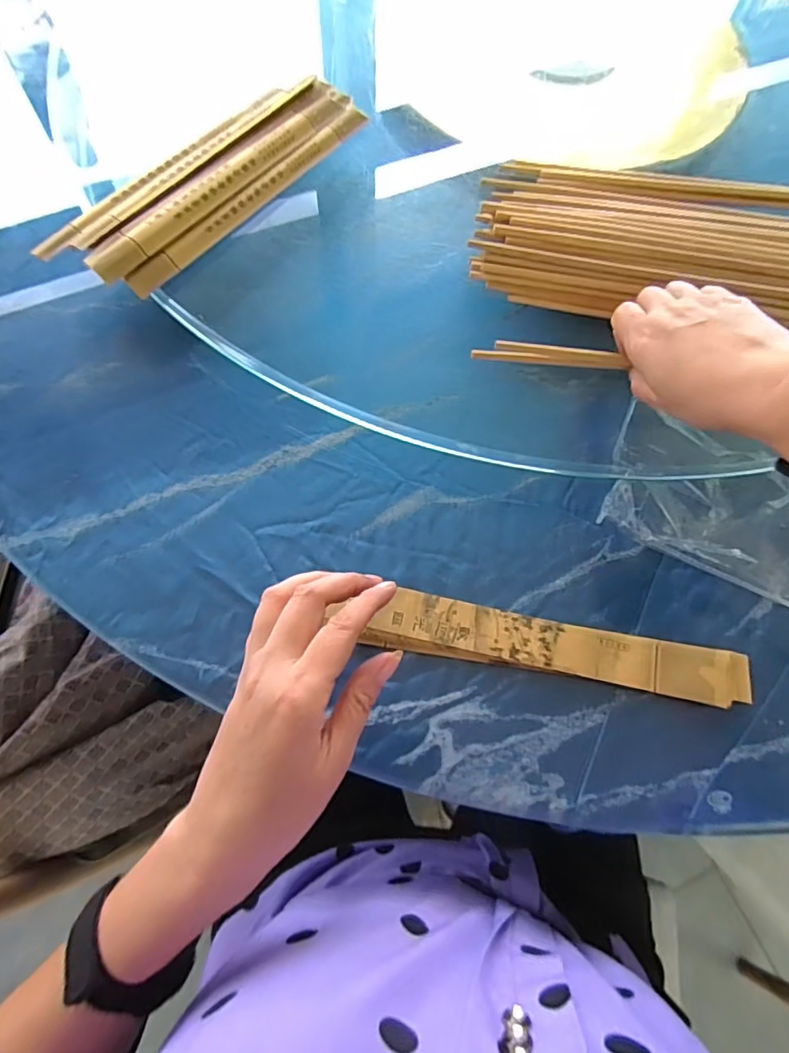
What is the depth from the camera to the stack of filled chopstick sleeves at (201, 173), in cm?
44.3
